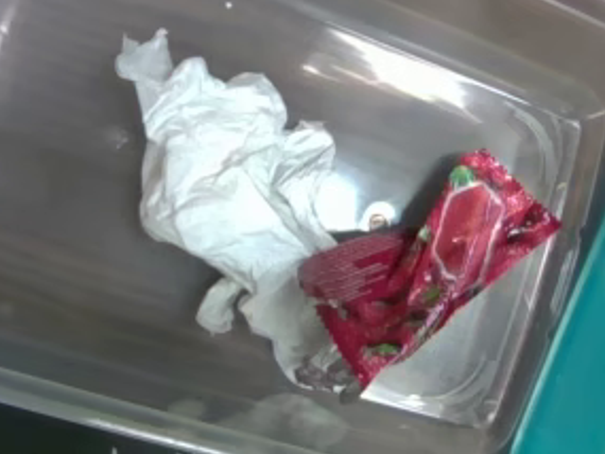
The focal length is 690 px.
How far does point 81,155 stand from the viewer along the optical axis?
30.9cm

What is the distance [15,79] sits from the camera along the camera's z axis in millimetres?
307

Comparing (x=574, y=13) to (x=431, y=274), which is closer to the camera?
(x=574, y=13)

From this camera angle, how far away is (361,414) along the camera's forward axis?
31.7 cm

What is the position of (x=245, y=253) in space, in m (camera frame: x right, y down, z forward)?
(-0.021, 0.011, 0.270)

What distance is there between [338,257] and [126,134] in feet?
0.356

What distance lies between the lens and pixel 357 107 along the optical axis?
1.048ft

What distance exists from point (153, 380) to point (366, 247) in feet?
0.360

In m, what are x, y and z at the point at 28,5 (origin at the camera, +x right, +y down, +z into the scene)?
(-0.114, -0.093, 0.308)

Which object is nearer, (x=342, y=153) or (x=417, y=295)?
(x=417, y=295)

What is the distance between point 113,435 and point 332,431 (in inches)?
3.79

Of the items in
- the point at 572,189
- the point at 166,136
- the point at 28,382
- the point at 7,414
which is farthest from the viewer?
the point at 572,189

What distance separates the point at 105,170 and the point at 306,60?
0.332ft

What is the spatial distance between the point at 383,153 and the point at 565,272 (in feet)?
0.350

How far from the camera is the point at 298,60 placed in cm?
31.7

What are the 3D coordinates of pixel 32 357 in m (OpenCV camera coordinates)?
(-0.113, 0.055, 0.300)

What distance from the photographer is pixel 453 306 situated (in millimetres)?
290

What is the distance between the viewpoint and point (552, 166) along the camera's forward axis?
327 millimetres

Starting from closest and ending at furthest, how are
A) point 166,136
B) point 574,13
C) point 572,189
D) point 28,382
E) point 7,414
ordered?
point 28,382 < point 574,13 < point 166,136 < point 7,414 < point 572,189

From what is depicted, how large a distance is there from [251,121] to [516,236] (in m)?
0.130

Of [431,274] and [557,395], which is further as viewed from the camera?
[557,395]

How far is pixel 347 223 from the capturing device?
0.312m

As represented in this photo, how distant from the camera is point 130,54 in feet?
0.890
